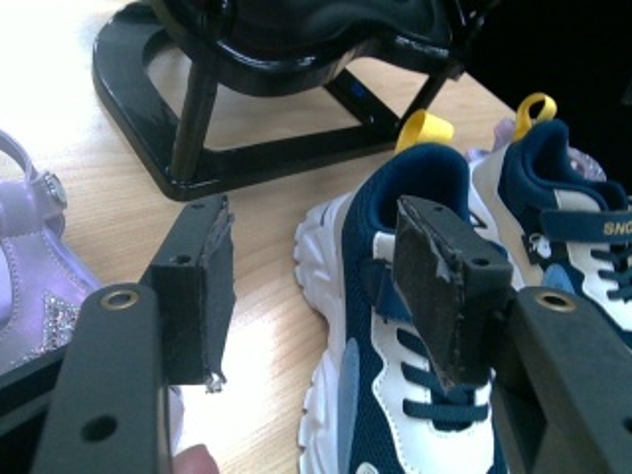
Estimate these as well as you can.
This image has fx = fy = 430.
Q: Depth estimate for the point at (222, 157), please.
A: Approximately 29.4 centimeters
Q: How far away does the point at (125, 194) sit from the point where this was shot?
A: Approximately 25.6 centimeters
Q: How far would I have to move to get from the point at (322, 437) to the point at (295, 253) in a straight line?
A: Approximately 11.5 centimeters
